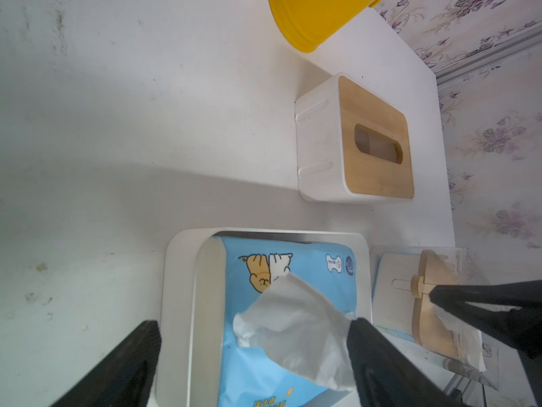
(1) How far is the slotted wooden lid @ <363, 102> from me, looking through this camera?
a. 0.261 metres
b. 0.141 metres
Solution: a. 0.261 metres
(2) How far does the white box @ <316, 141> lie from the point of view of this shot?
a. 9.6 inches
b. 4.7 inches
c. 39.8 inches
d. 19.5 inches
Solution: a. 9.6 inches
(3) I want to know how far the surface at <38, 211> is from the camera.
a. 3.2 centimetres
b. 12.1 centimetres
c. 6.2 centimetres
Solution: b. 12.1 centimetres
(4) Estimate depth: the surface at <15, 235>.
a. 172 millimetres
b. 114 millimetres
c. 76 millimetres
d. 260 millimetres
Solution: b. 114 millimetres
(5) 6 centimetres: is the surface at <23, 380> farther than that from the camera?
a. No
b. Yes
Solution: b. Yes
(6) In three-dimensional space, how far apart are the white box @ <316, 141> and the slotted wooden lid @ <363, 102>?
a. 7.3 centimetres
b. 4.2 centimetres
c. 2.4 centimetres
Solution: a. 7.3 centimetres
